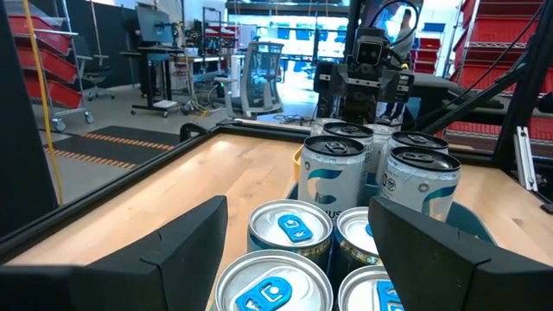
Between point (505, 240) and point (78, 174), what's closest to the camera?
point (505, 240)
Estimate, in the real 3D scene, the distance from point (78, 174) to point (505, 240). [centimeters] Just the number.
273
Give the depth of point (98, 138) relative to the camera. [centimeters] Just the number.
306
From where this photo was taken, how far away is point (310, 293), in centimeters? Just the number.
12
